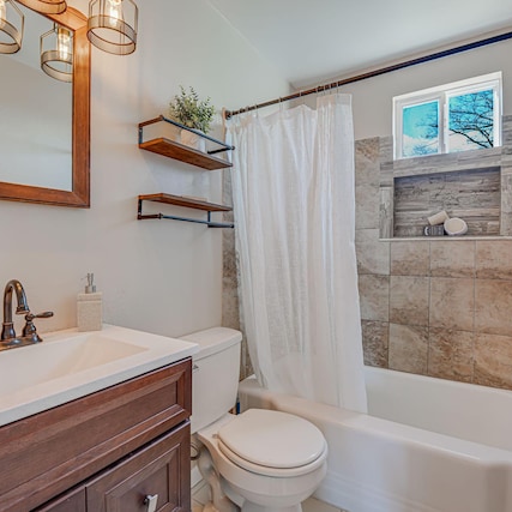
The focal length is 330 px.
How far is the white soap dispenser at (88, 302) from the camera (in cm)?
117.0
